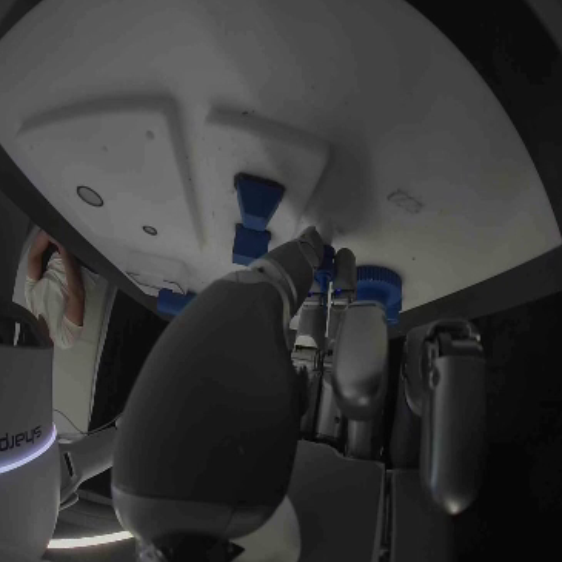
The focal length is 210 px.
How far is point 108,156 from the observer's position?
0.078m

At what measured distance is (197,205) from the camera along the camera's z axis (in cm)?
12.5

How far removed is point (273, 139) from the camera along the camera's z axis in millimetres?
76

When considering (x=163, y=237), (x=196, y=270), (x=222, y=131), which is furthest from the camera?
(x=196, y=270)

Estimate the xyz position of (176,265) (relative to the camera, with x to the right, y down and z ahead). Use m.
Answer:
(-0.110, -0.015, 0.203)

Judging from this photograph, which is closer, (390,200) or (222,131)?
(222,131)

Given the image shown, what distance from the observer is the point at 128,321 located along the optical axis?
54.71 inches

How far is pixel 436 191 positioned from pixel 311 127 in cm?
6.5

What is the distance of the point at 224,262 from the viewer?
0.562ft

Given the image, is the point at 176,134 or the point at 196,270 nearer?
the point at 176,134

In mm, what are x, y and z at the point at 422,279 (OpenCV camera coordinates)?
(117, -4, 151)

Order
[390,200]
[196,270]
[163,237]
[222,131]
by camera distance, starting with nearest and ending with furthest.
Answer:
[222,131]
[390,200]
[163,237]
[196,270]

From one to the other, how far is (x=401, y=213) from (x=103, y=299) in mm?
1751

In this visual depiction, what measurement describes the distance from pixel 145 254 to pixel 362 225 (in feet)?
0.689

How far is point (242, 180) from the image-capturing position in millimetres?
90

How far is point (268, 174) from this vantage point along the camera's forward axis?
0.090 metres

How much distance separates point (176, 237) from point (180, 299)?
157mm

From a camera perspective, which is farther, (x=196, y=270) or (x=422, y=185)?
(x=196, y=270)

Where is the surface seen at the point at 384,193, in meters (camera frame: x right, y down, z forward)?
(0.052, -0.037, 0.096)

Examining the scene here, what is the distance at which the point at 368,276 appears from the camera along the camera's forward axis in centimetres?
15.0

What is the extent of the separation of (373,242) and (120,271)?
357mm

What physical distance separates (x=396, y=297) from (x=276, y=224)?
0.114 m

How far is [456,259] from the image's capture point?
118 millimetres
